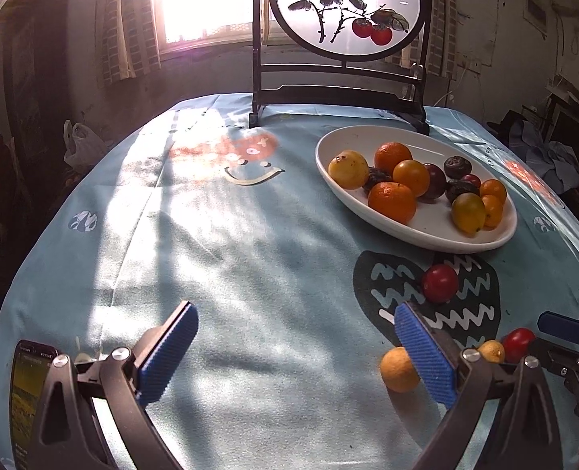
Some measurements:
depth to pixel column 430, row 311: 15.9 centimeters
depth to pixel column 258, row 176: 28.2 centimeters
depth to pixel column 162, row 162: 29.6 centimeters
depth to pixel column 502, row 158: 35.7 centimeters
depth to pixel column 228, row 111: 49.0 centimeters
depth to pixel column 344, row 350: 14.5 centimeters
